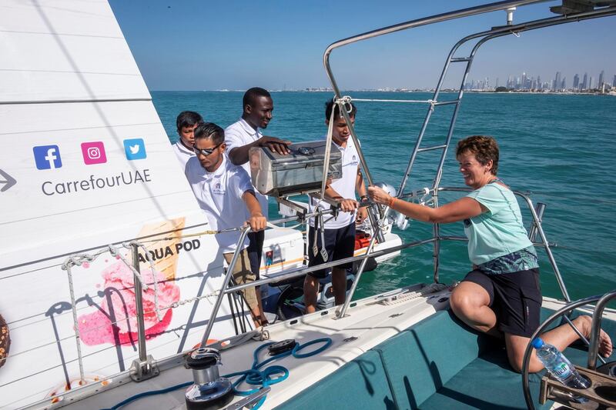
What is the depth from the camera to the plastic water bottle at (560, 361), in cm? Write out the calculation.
Opposite edges: (534, 339), (581, 388)
Actual span parallel to the image plane ~ 27.2 cm
Span in the image = sqrt((581 - 534)**2 + (388 - 339)**2) = 68 px
Focal length ~ 440 px
Depth = focal length * actual span / span in the image = 440 * 27.2 / 68 = 176.0 cm
